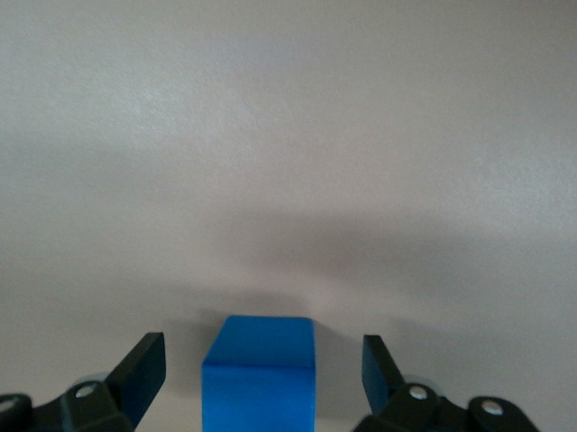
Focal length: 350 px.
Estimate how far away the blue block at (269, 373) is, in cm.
14.7
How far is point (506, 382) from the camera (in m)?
0.196
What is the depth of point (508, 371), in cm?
19.5
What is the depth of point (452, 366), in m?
0.196
